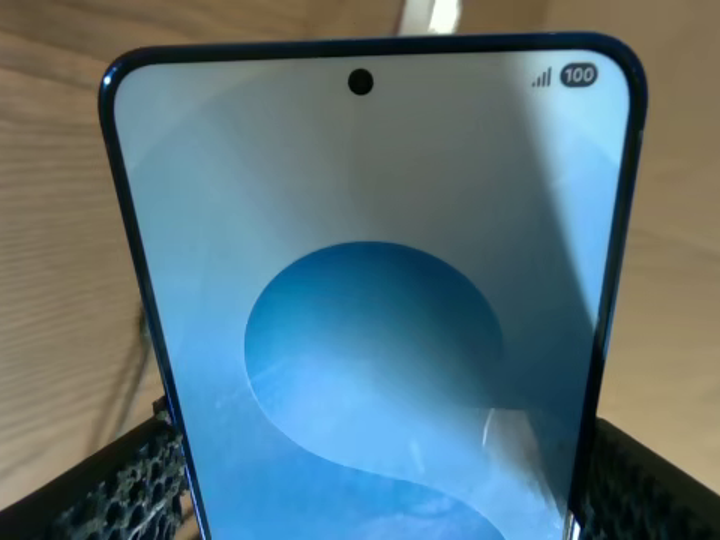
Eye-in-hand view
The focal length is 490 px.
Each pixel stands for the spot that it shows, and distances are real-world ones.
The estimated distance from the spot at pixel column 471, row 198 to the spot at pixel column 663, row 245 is 31.0 inches.
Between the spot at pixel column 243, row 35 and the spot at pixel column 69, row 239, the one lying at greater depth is the spot at pixel column 243, row 35.
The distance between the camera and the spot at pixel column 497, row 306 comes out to 3.1 inches.
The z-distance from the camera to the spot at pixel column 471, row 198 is 2.8 inches.
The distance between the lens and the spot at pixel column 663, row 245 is 28.3 inches.
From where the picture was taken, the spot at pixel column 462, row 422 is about 3.4 inches away.
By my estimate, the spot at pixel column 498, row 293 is 3.0 inches from the camera.
